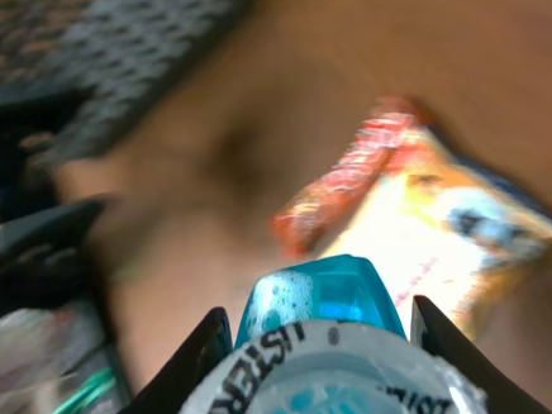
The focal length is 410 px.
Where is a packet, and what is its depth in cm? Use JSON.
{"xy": [450, 232], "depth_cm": 30.1}
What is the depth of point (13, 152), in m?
0.321
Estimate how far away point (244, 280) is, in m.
0.416
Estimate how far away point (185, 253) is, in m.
0.459
